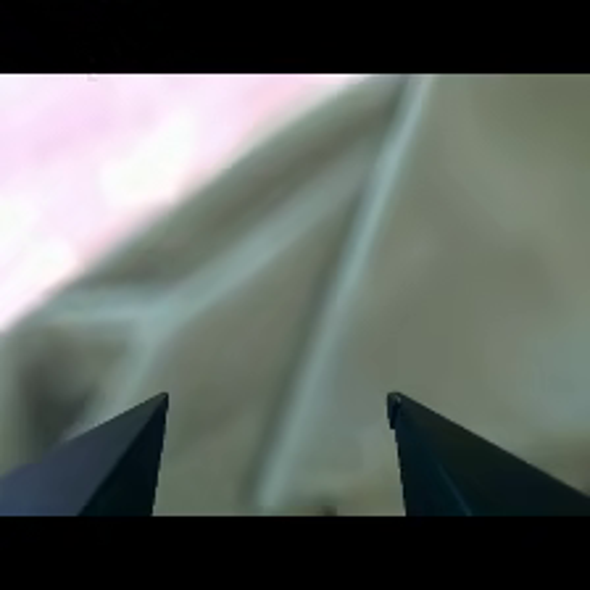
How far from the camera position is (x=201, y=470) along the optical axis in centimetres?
23.0

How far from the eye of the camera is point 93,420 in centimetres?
23.2

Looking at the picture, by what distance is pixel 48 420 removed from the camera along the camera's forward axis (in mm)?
231

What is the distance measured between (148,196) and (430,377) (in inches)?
4.95

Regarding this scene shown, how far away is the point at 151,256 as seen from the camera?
0.24 meters

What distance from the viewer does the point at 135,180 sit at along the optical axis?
0.793ft

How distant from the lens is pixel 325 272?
23.7 centimetres

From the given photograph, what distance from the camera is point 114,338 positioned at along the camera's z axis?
23.5cm

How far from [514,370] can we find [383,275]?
0.195 feet

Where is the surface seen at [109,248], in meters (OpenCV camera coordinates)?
(-0.062, -0.021, 0.239)

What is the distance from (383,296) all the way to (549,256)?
0.06m

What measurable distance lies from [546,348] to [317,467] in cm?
9.5

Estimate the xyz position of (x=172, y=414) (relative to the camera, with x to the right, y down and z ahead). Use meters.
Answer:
(-0.038, 0.040, 0.232)

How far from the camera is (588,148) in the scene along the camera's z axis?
242mm

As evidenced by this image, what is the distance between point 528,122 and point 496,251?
0.173ft

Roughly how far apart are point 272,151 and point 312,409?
0.10 metres

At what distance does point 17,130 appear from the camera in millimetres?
245

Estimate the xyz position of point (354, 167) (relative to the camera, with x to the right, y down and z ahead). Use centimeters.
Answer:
(3.0, -5.3, 24.2)
